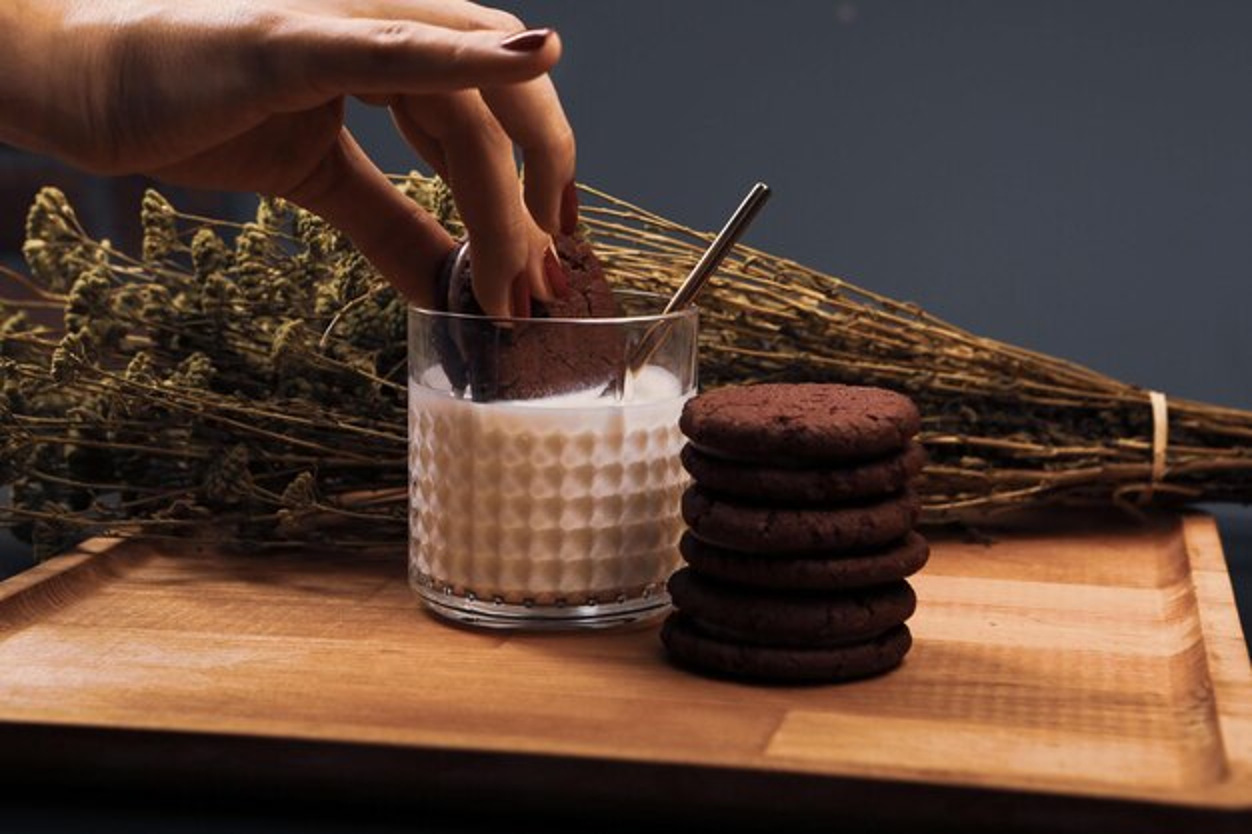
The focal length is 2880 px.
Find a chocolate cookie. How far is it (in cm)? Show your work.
Position in the image: (809, 565)
Edge pixels: (691, 565), (925, 563)
Apparent size = √((925 − 691)² + (565 − 563)²) = 234 px
True size ≈ 6.3 cm
Depth = focal length × true size / apparent size = 2880 × 6.3 / 234 = 77.5 cm
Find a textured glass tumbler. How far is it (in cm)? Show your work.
Position in the image: (549, 465)
Edge pixels: (517, 625), (577, 321)
Apparent size = √((577 − 517)² + (625 − 321)²) = 310 px
True size ≈ 9.0 cm
Depth = focal length × true size / apparent size = 2880 × 9.0 / 310 = 83.6 cm
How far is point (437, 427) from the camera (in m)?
0.840
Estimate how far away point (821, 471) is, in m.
0.778
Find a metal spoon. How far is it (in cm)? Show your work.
Position in the image: (701, 273)
Edge pixels: (627, 373), (767, 187)
Apparent size = √((767 − 627)² + (373 − 187)²) = 233 px
True size ≈ 6.8 cm
Depth = focal length × true size / apparent size = 2880 × 6.8 / 233 = 84.1 cm
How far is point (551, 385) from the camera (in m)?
0.826
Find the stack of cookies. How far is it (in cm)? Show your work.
Position in the image: (797, 533)
Edge pixels: (775, 679), (821, 385)
Apparent size = √((821 − 775)² + (679 − 385)²) = 298 px
True size ≈ 8.1 cm
Depth = focal length × true size / apparent size = 2880 × 8.1 / 298 = 78.3 cm
